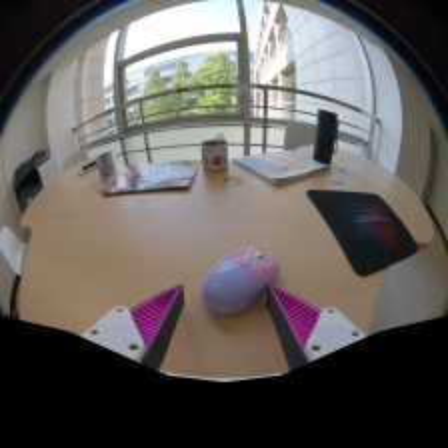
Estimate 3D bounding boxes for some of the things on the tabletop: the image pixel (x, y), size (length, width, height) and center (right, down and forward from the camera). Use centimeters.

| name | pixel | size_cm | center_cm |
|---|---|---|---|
| purple computer mouse | [241, 277] | [8.7, 5.6, 4.2] | [1.8, 6.7, 19.0] |

